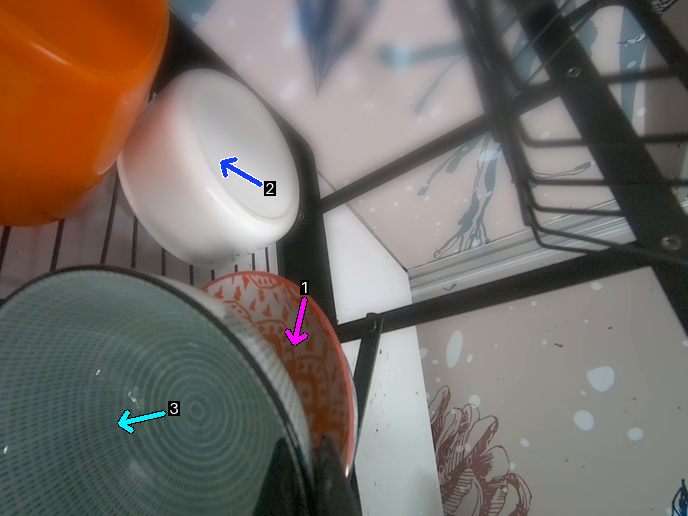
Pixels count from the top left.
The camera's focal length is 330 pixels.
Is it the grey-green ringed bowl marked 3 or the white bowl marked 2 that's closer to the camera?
The grey-green ringed bowl.

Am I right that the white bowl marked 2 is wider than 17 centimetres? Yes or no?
No.

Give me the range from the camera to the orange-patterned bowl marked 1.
14.6 centimetres.

